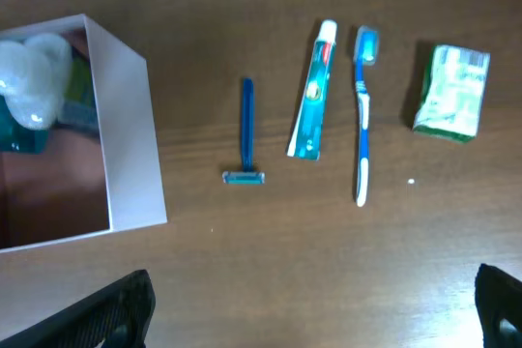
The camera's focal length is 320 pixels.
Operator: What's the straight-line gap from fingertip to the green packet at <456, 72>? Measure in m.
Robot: 0.292
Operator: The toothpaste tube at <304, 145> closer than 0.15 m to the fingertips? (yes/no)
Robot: no
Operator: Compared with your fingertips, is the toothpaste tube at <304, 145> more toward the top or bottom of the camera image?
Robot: top
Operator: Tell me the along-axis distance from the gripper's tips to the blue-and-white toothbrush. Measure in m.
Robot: 0.288
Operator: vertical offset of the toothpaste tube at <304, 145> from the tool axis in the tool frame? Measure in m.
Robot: down: 0.040
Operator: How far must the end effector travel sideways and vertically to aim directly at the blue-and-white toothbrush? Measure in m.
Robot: right: 0.066; up: 0.059
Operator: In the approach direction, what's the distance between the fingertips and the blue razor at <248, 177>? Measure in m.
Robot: 0.227
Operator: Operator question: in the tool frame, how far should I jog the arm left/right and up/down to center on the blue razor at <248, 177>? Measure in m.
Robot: left: 0.058; down: 0.070
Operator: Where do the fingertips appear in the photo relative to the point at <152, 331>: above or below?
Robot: above
